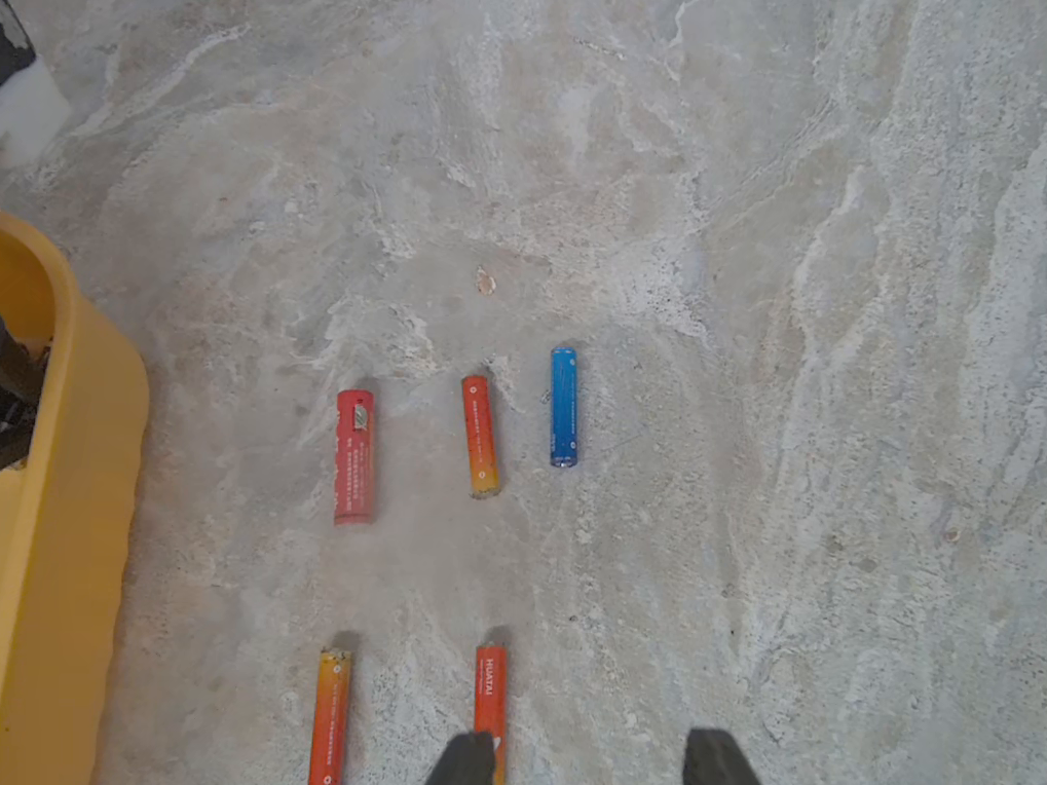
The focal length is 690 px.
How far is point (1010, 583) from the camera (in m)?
0.251
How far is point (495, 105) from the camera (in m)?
0.327
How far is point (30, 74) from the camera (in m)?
0.200
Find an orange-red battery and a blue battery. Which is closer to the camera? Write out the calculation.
Orange-red battery: pixel (333, 669), depth ≈ 23.6 cm
Blue battery: pixel (559, 357), depth ≈ 27.4 cm
Comparison: 23.6 < 27.4
Answer: orange-red battery
